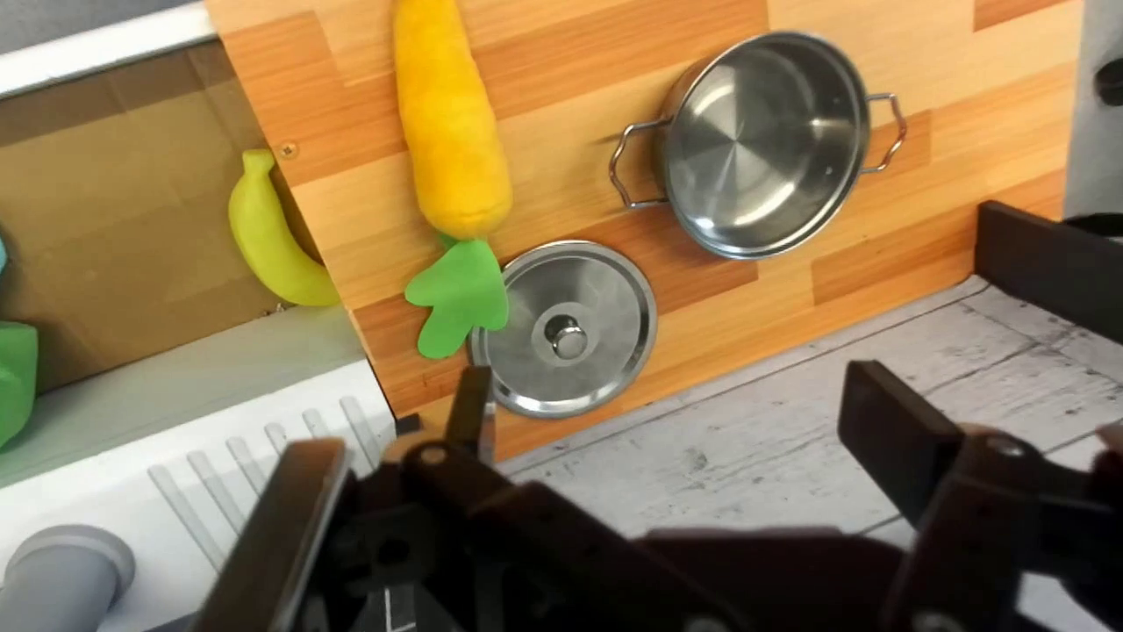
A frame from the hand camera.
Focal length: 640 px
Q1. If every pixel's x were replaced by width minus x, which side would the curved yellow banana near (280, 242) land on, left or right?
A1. right

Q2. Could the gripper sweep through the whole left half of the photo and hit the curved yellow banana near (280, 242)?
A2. yes

